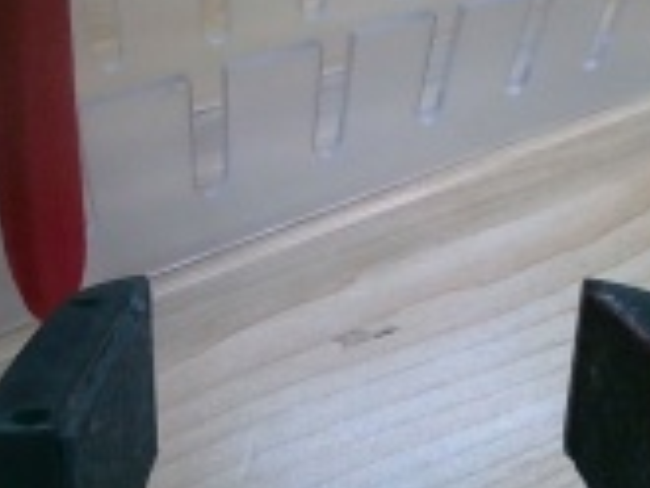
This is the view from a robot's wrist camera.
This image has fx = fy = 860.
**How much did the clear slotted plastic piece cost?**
Can't tell from the photo.

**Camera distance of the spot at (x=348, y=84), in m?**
0.281

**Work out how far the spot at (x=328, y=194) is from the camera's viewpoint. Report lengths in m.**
0.311

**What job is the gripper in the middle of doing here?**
Unclear; its jaws are open over bare wood.

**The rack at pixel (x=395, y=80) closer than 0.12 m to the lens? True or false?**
False.

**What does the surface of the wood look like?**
It's pale with wavy grain lines and a small dark mark.

